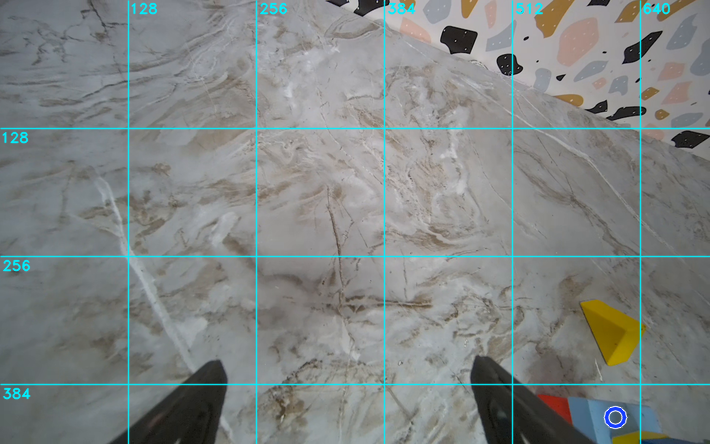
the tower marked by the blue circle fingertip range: 21.8 cm
